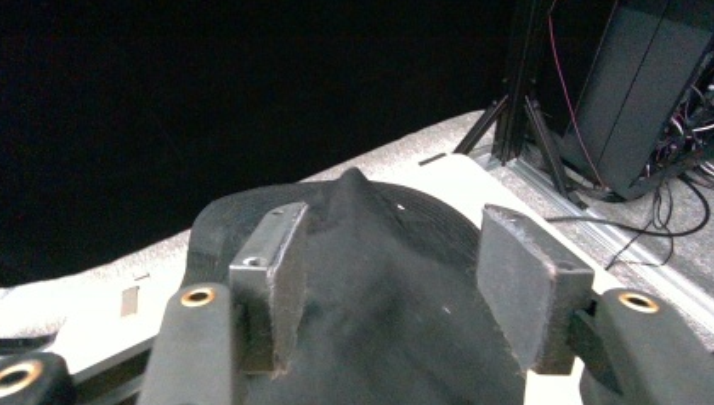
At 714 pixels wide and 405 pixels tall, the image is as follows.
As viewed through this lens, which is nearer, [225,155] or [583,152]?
[225,155]

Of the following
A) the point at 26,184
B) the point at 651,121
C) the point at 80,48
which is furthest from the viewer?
the point at 651,121

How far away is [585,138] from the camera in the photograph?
1.304 m

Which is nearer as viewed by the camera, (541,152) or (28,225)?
(28,225)

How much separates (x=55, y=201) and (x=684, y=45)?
1.705m

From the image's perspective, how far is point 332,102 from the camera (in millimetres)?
1192

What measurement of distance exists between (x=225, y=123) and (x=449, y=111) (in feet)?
2.787

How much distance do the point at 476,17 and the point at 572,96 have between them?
0.432 m

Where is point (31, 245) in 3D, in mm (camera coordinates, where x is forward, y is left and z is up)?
(1023, 909, -121)

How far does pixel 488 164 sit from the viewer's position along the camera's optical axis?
5.153ft

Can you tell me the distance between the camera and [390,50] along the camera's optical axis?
45.66 inches

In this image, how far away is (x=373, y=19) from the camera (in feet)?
3.520

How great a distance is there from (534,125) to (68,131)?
1.469 m

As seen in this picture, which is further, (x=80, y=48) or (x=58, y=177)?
(x=58, y=177)

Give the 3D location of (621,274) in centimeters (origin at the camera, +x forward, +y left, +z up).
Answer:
(114.8, -82.6, -22.6)

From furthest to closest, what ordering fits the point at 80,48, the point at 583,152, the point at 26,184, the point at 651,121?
the point at 583,152 > the point at 651,121 > the point at 26,184 > the point at 80,48

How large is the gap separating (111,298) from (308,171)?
2.933 ft

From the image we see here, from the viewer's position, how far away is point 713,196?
1.297 metres

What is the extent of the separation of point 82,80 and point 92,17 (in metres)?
0.147

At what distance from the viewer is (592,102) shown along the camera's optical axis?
1224 millimetres

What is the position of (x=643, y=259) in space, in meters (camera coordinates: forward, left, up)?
(1.173, -0.915, -0.182)

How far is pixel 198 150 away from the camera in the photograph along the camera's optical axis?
3.565ft

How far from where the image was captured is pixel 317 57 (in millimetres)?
1072
